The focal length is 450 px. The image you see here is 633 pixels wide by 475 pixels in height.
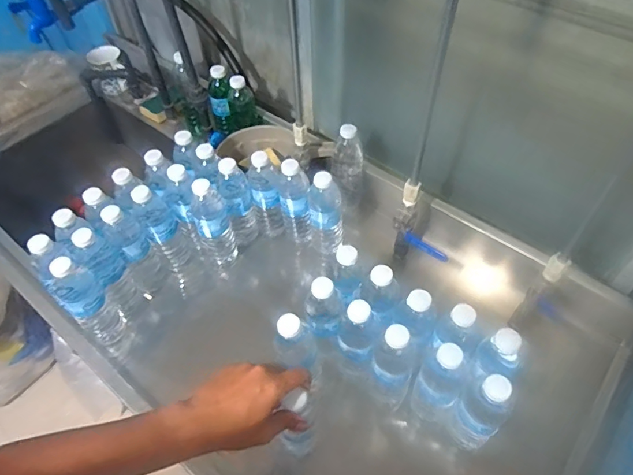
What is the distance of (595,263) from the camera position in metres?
0.763

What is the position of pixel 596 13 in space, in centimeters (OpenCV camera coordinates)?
(47.0, -37.6, 76.2)

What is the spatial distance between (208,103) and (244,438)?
766mm

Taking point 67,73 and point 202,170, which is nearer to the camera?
point 202,170

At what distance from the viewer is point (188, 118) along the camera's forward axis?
1.097 m

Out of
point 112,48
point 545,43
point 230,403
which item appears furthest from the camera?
point 112,48

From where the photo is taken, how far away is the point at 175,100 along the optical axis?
1.142 m

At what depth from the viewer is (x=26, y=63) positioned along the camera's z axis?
1.208 m

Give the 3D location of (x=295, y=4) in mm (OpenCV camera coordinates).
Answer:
(-41, -448, 874)

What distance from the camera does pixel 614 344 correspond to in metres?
0.760

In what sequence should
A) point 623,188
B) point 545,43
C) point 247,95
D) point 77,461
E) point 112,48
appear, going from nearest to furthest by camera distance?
1. point 77,461
2. point 623,188
3. point 545,43
4. point 247,95
5. point 112,48

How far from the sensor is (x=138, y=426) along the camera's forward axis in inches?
17.30

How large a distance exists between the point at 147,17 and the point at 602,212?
1084 mm

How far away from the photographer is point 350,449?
720mm

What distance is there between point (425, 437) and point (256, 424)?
334 mm

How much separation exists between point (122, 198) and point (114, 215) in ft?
0.231

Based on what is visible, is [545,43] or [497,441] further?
[545,43]

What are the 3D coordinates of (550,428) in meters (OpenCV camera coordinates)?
(0.365, 0.299, 0.710)

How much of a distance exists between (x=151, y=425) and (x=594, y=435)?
2.089ft

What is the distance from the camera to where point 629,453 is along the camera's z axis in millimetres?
612

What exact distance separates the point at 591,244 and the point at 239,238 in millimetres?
636

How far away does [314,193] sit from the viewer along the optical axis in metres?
0.791

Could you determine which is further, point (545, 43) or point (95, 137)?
point (95, 137)
